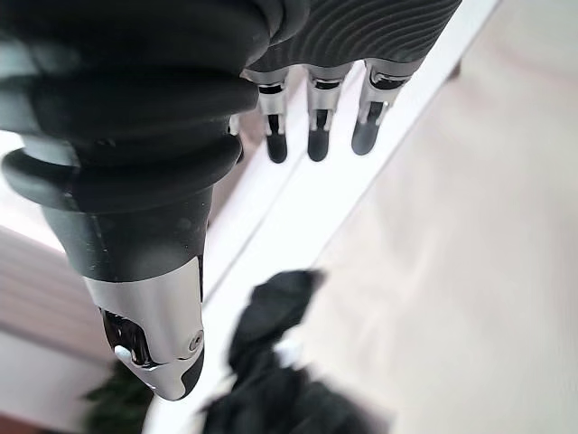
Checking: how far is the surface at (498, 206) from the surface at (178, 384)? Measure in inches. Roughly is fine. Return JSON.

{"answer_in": 12}

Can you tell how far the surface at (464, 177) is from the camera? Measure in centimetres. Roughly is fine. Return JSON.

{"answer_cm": 30}

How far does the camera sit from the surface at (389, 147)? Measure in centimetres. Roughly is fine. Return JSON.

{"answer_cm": 44}

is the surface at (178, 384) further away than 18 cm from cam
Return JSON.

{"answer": false}

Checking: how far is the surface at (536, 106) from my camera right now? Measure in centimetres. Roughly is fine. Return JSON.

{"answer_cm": 28}

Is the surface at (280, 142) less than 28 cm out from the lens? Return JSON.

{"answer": true}

